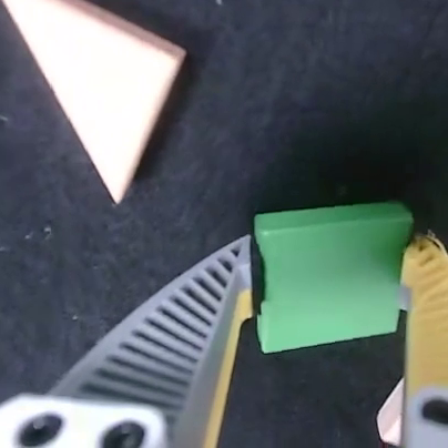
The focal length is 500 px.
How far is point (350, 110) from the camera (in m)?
0.105
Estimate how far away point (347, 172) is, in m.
0.112
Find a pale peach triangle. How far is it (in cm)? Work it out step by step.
Location: (94, 72)
Endpoints: (49, 84), (146, 30)
Apparent size = sqrt((146 - 49)**2 + (84 - 30)**2) = 111 px
Real size ~ 2.1 cm
Depth = focal length * real size / apparent size = 500 * 2.1 / 111 = 9.5 cm
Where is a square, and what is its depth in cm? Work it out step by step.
Location: (331, 286)
Endpoints: (262, 283), (400, 270)
Apparent size = sqrt((400 - 262)**2 + (283 - 270)**2) = 139 px
Real size ~ 3.2 cm
Depth = focal length * real size / apparent size = 500 * 3.2 / 139 = 11.5 cm
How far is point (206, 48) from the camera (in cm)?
9.9
